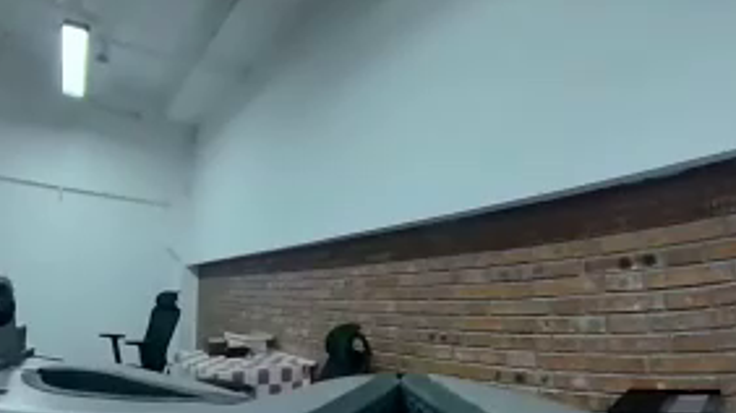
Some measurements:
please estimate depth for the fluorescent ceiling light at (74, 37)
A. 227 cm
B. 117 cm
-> A
